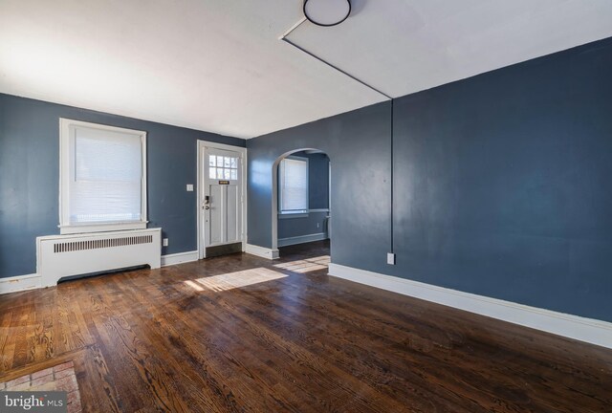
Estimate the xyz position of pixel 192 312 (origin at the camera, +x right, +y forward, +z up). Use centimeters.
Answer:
(-117, 272, -109)

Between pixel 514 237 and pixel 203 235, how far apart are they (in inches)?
187

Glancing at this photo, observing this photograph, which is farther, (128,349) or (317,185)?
(317,185)

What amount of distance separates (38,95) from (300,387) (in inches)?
178

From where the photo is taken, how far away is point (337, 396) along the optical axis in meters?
1.57

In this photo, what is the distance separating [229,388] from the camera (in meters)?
1.62

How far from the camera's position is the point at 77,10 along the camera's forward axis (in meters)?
1.80

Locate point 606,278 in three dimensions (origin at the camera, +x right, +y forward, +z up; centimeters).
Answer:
(241, 212, -58)

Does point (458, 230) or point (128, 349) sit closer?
point (128, 349)

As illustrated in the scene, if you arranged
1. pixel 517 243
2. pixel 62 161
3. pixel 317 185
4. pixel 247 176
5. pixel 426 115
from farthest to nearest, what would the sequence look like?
pixel 317 185
pixel 247 176
pixel 62 161
pixel 426 115
pixel 517 243

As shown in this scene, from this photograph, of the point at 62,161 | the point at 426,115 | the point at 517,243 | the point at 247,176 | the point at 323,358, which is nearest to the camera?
the point at 323,358

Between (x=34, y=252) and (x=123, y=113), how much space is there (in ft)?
7.38

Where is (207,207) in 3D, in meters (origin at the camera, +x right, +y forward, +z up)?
(-1.92, 5.12, -0.03)

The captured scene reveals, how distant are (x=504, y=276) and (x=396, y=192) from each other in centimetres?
140

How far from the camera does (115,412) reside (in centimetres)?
144

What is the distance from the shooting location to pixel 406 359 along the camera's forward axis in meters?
1.93

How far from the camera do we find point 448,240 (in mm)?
2939

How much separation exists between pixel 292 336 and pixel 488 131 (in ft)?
8.93

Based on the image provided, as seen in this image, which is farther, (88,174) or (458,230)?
(88,174)

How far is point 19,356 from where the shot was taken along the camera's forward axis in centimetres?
195

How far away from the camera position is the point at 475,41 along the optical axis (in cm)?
212

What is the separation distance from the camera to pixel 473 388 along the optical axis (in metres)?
1.64

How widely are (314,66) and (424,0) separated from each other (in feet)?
3.65
